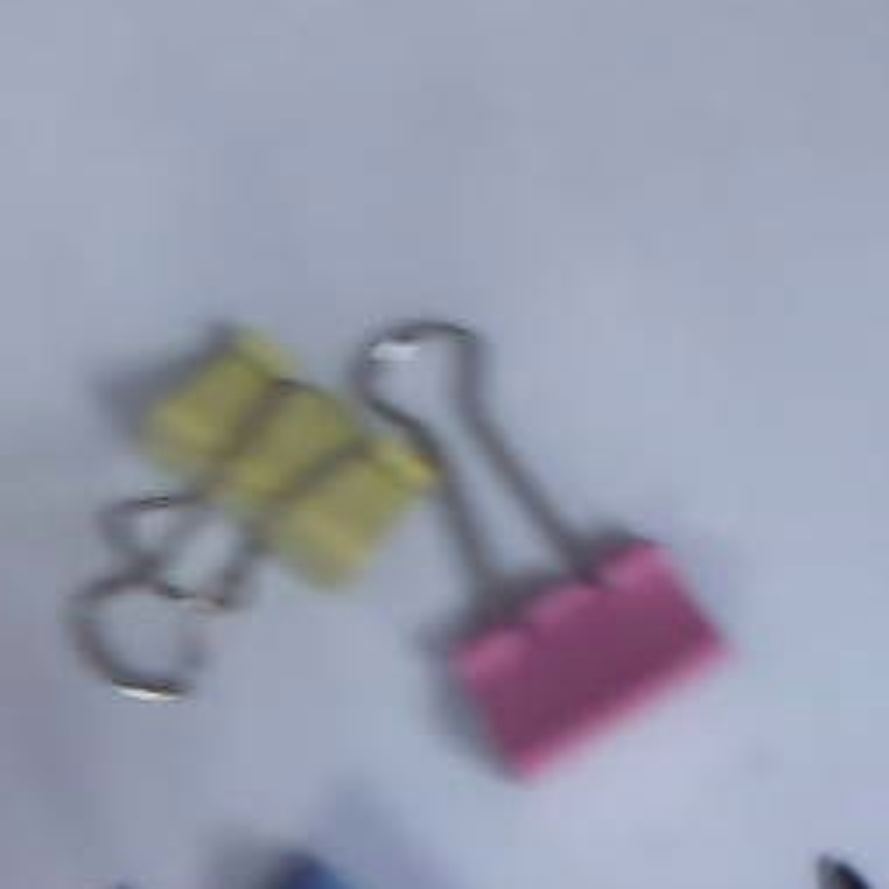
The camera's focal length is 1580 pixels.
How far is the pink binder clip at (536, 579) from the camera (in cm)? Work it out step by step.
Physical span ≈ 4.7 cm
Edge pixels: (382, 333), (621, 716)
Span in pixels = √((621 - 382)² + (716 - 333)²) = 451 px
Distance = focal length × physical span / span in pixels = 1580 × 4.7 / 451 = 16.5 cm
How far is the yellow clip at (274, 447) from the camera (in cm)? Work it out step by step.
Physical span ≈ 2.5 cm
Edge pixels: (191, 383), (385, 533)
Span in pixels = √((385 - 191)² + (533 - 383)²) = 245 px
Distance = focal length × physical span / span in pixels = 1580 × 2.5 / 245 = 16.1 cm
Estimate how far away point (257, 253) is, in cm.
16.9
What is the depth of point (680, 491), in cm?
17.3
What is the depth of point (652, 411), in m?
0.17
